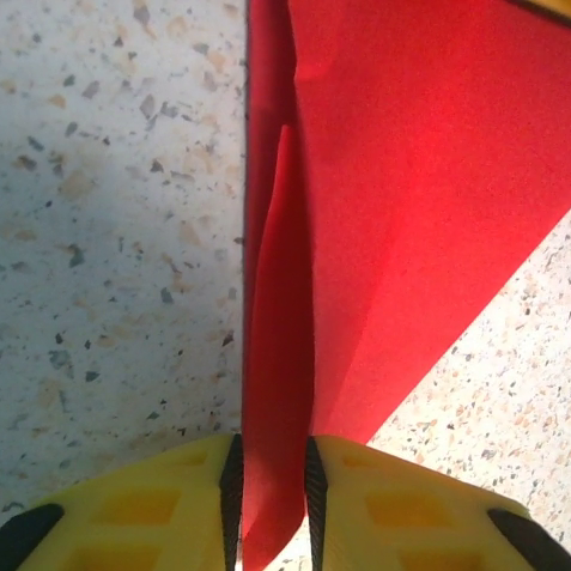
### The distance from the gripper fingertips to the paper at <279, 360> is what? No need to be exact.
0.02 m.

